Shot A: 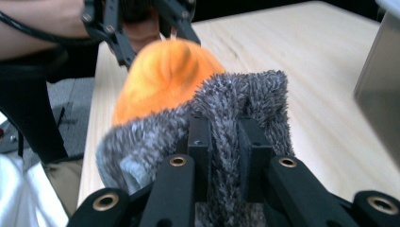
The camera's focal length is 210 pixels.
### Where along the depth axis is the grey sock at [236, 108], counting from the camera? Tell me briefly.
Roughly 9.2 centimeters from the viewpoint.

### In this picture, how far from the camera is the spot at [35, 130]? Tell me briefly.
About 42.2 centimeters.

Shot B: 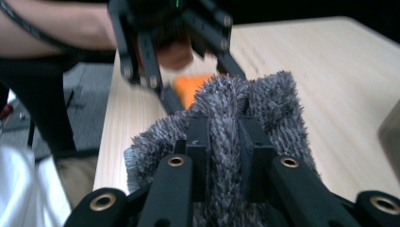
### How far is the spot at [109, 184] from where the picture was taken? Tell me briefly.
22.8 centimeters.

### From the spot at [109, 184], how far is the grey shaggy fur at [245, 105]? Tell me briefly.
Looks like 20.1 centimeters.

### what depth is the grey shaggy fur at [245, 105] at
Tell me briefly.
It's 9.0 centimeters away.

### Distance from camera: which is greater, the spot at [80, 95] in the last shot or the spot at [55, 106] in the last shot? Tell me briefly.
It would be the spot at [80, 95] in the last shot.

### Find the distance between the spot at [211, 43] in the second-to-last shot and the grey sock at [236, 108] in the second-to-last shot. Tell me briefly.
Roughly 37.3 centimeters in a straight line.

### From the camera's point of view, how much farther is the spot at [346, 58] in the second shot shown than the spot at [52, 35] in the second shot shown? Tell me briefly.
About 12.1 centimeters.

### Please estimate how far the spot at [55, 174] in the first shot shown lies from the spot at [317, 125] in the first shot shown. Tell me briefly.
approx 38.8 centimeters

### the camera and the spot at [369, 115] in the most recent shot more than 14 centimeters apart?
yes

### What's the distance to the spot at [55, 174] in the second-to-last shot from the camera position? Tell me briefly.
It's roughly 31.9 centimeters from the lens.

